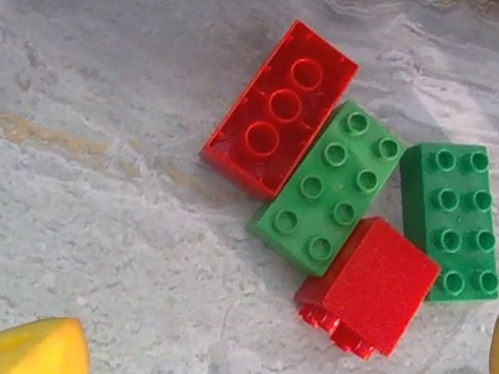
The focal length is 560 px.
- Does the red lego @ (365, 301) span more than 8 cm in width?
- Nope.
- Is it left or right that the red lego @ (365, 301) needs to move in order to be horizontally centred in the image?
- Left.
